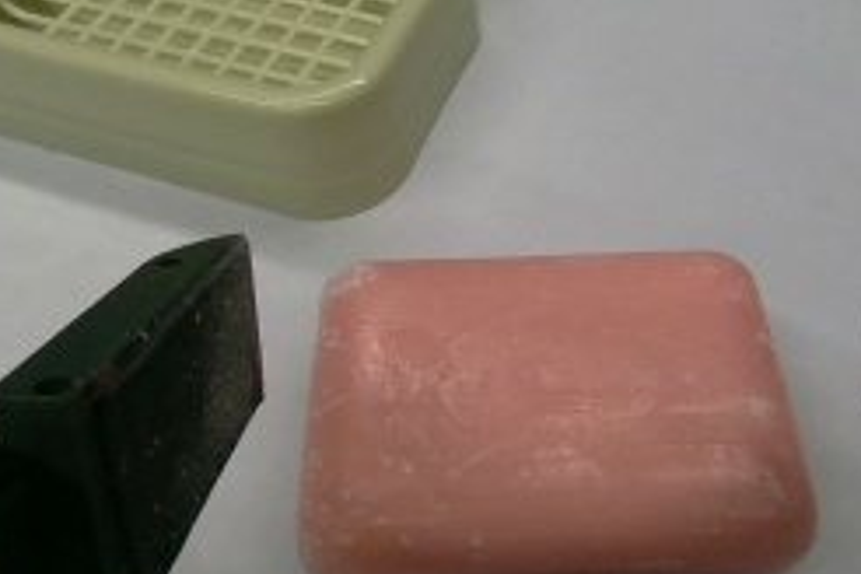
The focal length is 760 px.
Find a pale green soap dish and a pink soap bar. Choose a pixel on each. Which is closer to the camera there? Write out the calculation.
Pale green soap dish: pixel (190, 15), depth ≈ 19.2 cm
Pink soap bar: pixel (551, 432), depth ≈ 11.3 cm
Compare the depths: 11.3 < 19.2
Answer: pink soap bar
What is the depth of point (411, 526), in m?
0.106
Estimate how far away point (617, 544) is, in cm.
10.6
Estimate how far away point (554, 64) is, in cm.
20.3
